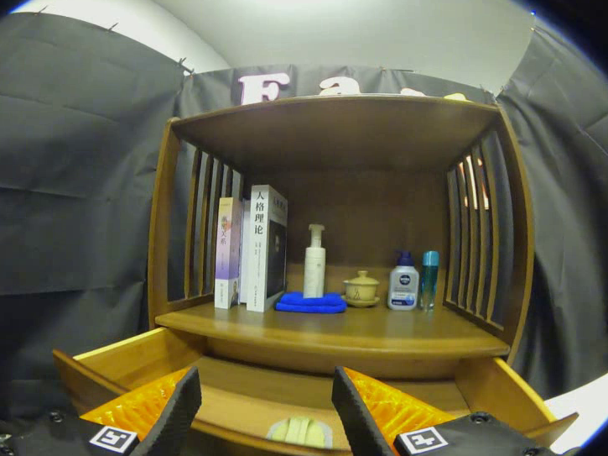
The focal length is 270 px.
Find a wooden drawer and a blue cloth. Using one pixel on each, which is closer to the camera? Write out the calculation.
Wooden drawer: at (254, 395), depth ≈ 35.1 cm
Blue cloth: at (291, 303), depth ≈ 50.8 cm
Compare the depths: 35.1 < 50.8
Closer: wooden drawer
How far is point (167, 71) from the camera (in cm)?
108.6
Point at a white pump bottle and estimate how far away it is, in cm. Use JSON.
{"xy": [314, 253], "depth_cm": 56.3}
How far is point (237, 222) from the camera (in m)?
0.52
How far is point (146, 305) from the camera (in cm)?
89.8
